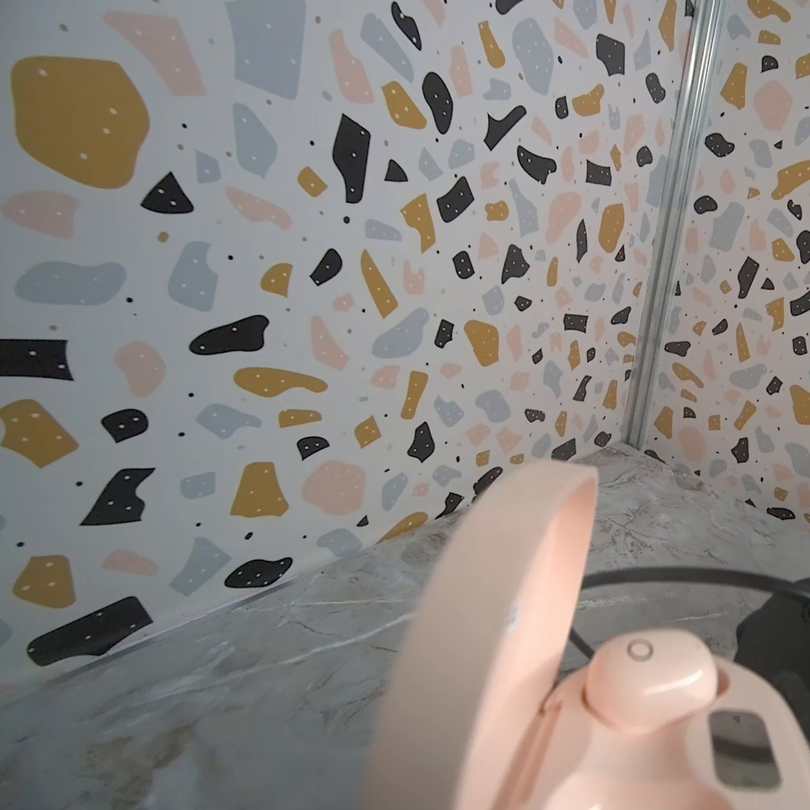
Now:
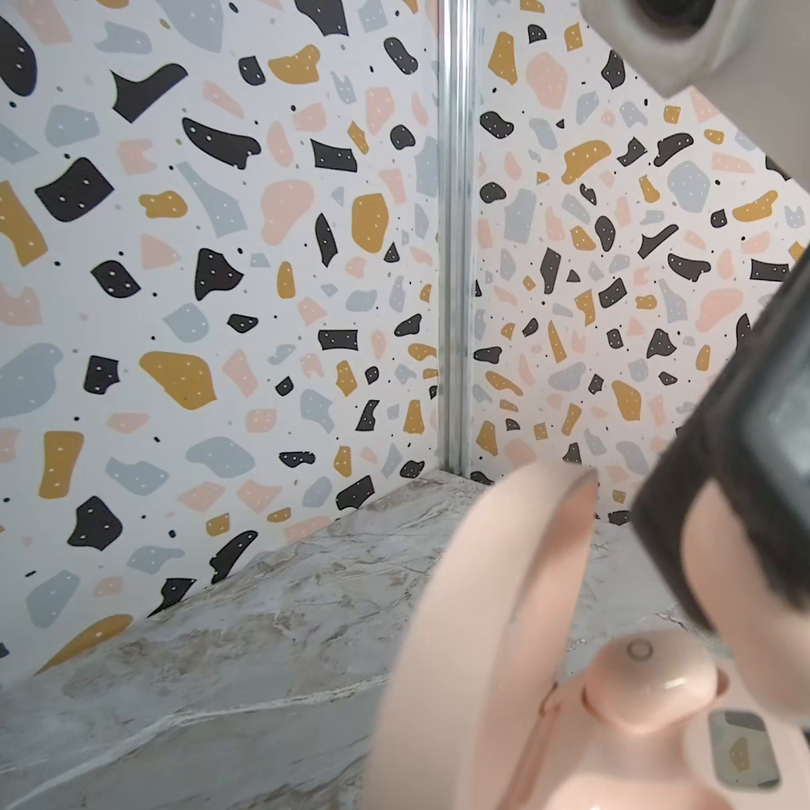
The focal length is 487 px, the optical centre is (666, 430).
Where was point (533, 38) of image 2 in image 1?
[765, 68]
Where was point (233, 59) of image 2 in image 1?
[552, 99]
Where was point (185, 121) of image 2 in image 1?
[518, 148]
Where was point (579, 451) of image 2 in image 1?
[748, 446]
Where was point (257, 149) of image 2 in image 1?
[554, 168]
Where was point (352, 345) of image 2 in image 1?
[583, 328]
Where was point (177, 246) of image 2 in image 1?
[498, 242]
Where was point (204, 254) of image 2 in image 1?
[511, 249]
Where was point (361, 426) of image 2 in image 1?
[576, 396]
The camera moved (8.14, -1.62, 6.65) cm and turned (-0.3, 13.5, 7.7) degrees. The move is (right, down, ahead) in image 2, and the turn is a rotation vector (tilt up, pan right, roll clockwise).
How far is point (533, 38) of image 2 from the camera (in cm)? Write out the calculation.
Same point in image 1: (765, 68)
Lens distortion: small, but non-square pixels can throw off triangulation
Depth by eye ≈ 62.2 cm
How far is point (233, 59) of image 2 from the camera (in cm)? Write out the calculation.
Same point in image 1: (552, 99)
Lens distortion: small, but non-square pixels can throw off triangulation
Depth by eye ≈ 41.8 cm
